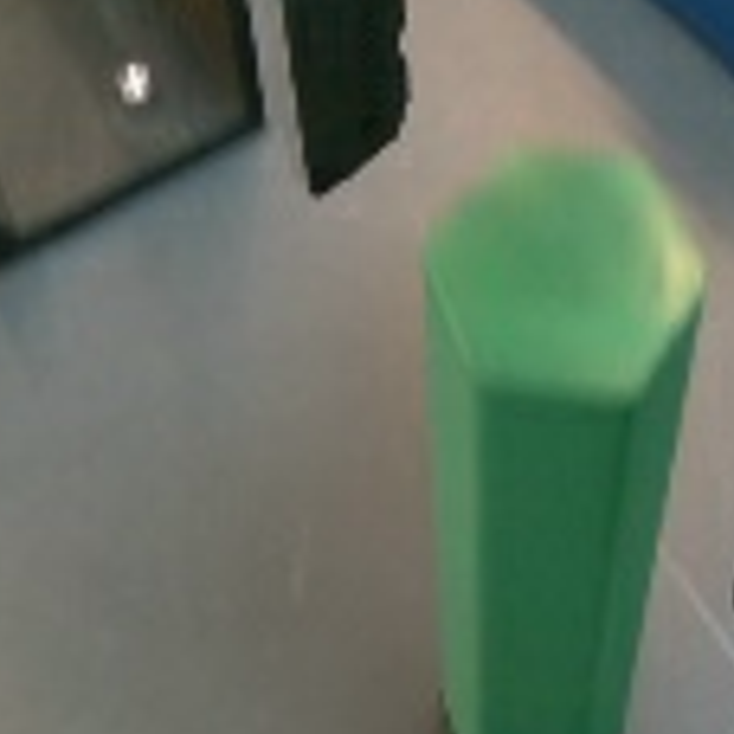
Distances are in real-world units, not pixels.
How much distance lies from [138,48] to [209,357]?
10.1 centimetres

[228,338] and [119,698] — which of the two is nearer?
[119,698]

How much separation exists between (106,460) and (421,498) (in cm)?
8.1

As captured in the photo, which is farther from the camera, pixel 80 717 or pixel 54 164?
pixel 54 164

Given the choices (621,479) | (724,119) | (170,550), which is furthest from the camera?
(724,119)

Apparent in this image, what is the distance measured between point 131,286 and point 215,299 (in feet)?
0.080

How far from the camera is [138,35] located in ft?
1.134

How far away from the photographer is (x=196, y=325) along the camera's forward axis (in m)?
0.287

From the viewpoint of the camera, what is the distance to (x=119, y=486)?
0.261 metres

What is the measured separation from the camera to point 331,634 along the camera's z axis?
232mm

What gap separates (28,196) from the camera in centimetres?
31.0

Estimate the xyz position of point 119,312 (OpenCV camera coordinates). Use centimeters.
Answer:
(-6.8, -1.0, 29.2)

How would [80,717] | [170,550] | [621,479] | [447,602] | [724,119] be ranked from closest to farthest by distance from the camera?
[621,479]
[447,602]
[80,717]
[170,550]
[724,119]

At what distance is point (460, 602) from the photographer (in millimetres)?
174

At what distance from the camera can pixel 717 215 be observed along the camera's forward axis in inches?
11.48

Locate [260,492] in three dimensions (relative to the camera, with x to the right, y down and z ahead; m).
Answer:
(-0.026, 0.024, 0.255)

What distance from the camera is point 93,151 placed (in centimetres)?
31.8

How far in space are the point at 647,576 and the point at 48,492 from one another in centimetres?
15.7

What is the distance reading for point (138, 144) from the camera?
319 mm

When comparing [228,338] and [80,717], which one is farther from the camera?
[228,338]

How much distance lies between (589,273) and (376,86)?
37mm

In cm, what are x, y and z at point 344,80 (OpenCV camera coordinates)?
(-0.3, -3.0, 14.7)

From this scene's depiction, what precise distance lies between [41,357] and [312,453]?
80mm
